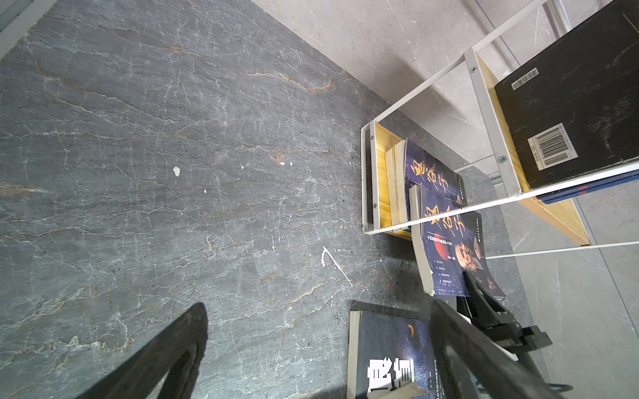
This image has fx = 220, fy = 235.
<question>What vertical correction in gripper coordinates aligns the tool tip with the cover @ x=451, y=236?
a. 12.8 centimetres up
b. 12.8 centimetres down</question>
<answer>b. 12.8 centimetres down</answer>
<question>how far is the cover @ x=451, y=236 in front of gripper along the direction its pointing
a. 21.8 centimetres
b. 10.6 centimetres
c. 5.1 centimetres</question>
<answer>a. 21.8 centimetres</answer>
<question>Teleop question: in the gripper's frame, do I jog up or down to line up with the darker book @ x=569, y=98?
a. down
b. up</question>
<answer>b. up</answer>
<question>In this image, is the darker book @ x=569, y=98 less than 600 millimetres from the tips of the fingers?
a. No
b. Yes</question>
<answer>b. Yes</answer>
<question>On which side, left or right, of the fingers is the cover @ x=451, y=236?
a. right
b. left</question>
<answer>a. right</answer>
